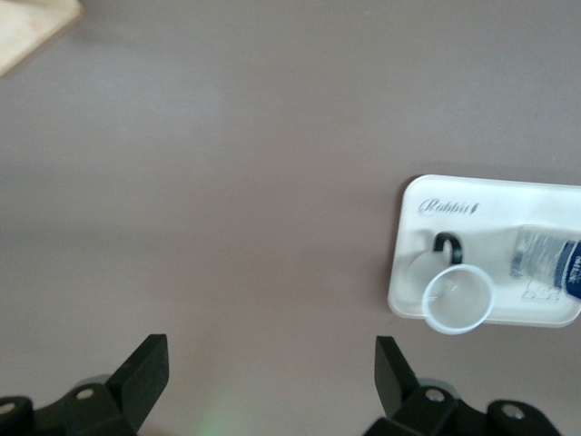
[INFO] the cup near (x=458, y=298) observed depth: 53 cm
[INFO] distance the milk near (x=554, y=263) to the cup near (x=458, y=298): 13 cm
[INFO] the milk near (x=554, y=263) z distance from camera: 45 cm
